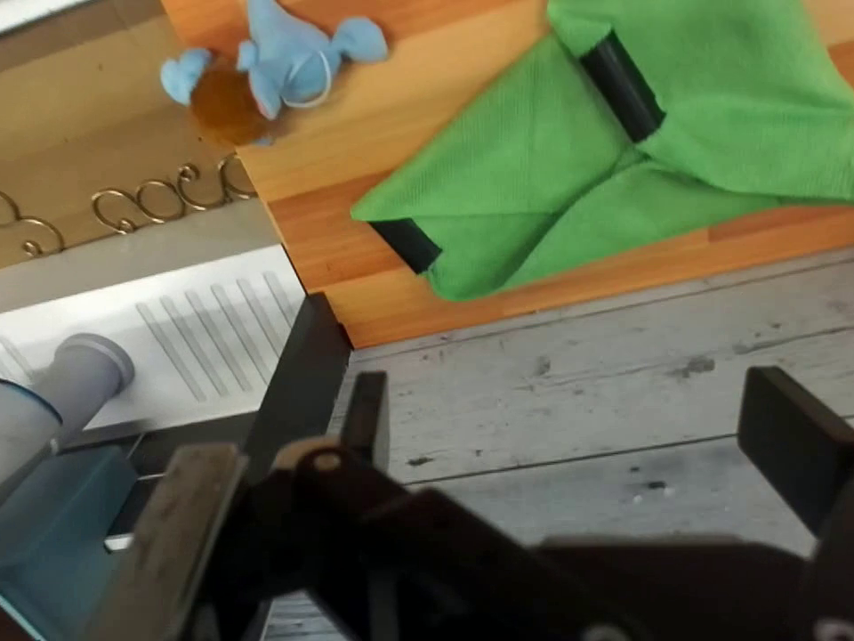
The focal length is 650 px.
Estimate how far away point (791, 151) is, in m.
0.302
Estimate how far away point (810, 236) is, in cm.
36.4
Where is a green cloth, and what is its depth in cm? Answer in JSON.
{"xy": [530, 190], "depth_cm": 34.8}
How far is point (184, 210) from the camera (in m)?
0.505
